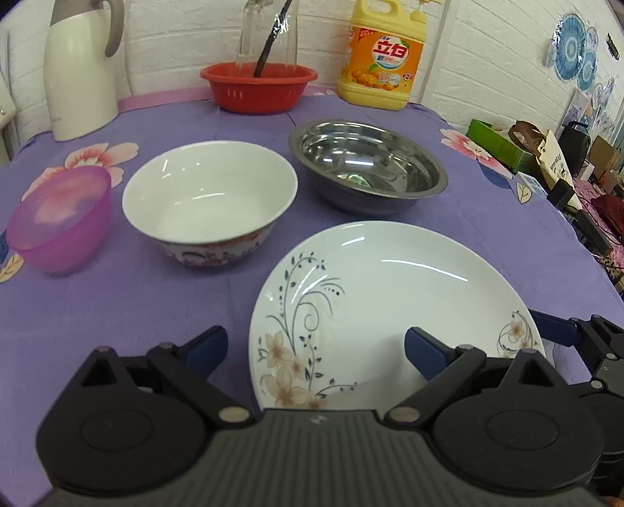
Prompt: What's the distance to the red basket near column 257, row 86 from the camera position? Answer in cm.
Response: Close to 33.5 cm.

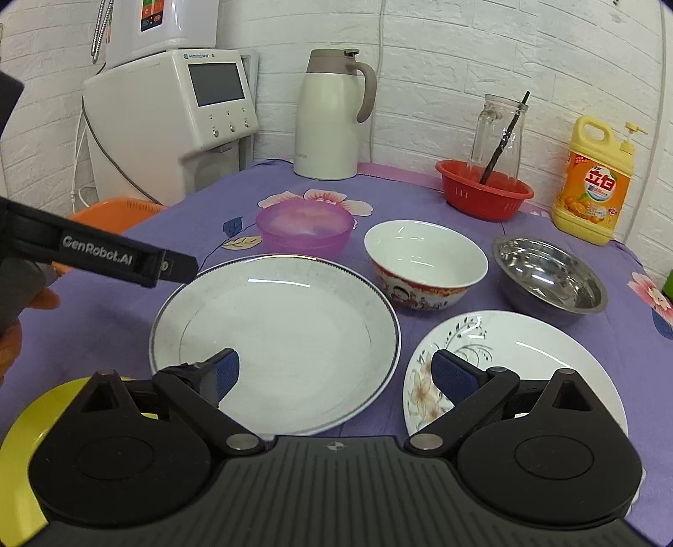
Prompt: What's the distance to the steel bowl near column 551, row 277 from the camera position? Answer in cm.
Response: Close to 29.5 cm.

